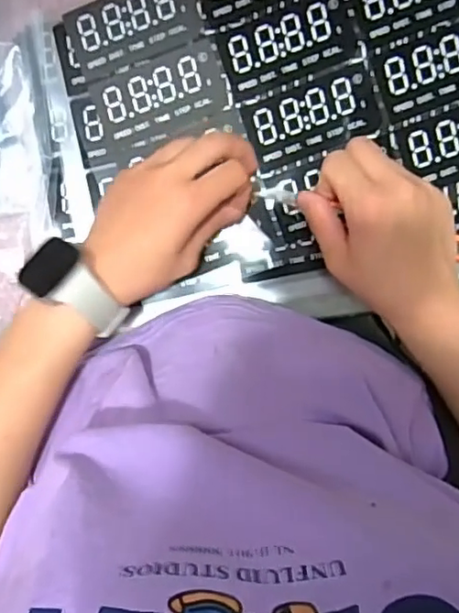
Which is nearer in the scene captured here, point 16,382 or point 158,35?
point 16,382

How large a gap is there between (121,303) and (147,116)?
5.77 inches

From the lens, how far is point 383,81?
16.33 inches

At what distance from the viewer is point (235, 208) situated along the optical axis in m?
0.398

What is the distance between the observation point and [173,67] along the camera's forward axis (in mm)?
416

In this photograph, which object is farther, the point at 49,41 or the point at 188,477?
the point at 49,41

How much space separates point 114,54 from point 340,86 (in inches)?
6.30

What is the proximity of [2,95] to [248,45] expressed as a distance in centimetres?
17.6

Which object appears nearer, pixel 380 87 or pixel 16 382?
pixel 16 382

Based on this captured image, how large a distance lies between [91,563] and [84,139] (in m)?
0.312

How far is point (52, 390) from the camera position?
13.36 inches

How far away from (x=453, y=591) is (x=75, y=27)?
0.406m

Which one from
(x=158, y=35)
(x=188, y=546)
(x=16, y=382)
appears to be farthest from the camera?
(x=158, y=35)

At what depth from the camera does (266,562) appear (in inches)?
8.16

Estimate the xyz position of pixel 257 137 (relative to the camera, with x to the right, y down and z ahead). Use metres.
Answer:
(0.019, -0.119, 0.420)

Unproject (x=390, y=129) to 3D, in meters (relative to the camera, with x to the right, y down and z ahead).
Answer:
(0.111, -0.123, 0.418)

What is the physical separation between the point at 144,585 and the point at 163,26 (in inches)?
14.32

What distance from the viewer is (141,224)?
14.01 inches

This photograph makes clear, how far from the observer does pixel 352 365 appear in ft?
1.120

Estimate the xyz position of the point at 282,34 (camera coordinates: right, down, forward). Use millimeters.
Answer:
(36, -187, 412)

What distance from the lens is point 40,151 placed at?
1.394ft

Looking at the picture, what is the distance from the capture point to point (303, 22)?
1.346 ft

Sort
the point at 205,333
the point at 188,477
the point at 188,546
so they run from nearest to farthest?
the point at 188,546 < the point at 188,477 < the point at 205,333
